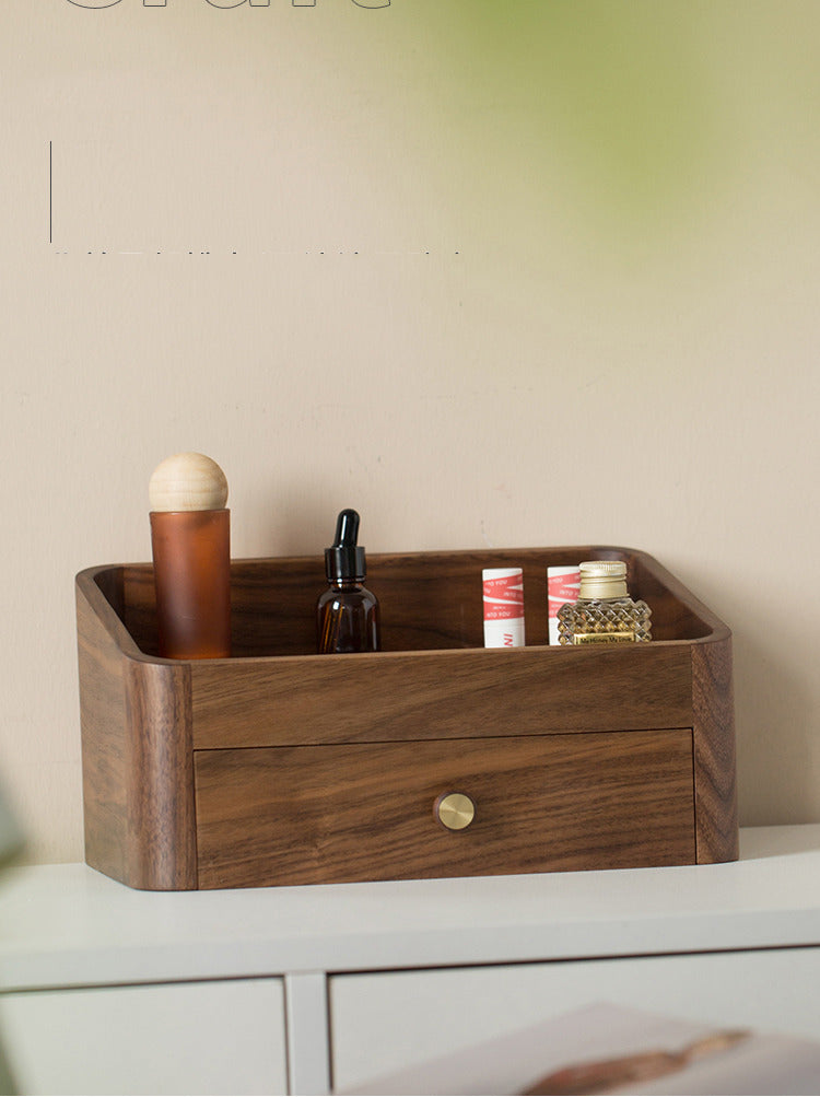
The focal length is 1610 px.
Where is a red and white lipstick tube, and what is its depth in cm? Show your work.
Pixel: (503, 607)
Endpoints: (502, 568), (504, 646)
Size in the image = sqrt((504 - 502)^2 + (646 - 568)^2) = 78 px
True size ≈ 4.0 cm
Distance from the camera = focal length * true size / size in the image = 1610 * 4.0 / 78 = 82.6 cm
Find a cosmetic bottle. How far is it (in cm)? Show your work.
Pixel: (190, 557)
Endpoints: (186, 453), (195, 657)
Size in the image = sqrt((195 - 186)^2 + (657 - 453)^2) = 204 px
True size ≈ 9.9 cm
Distance from the camera = focal length * true size / size in the image = 1610 * 9.9 / 204 = 78.1 cm
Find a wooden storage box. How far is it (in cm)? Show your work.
Pixel: (400, 733)
Endpoints: (82, 738), (729, 727)
Size in the image = sqrt((729 - 82)^2 + (738 - 727)^2) = 647 px
True size ≈ 29.3 cm
Distance from the camera = focal length * true size / size in the image = 1610 * 29.3 / 647 = 72.9 cm
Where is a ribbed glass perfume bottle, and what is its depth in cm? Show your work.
Pixel: (604, 609)
Endpoints: (558, 625), (644, 602)
Size in the image = sqrt((644 - 558)^2 + (625 - 602)^2) = 89 px
True size ≈ 4.3 cm
Distance from the camera = focal length * true size / size in the image = 1610 * 4.3 / 89 = 77.8 cm
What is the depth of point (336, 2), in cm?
86.1
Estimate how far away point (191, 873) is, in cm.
72.0
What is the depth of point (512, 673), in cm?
72.9
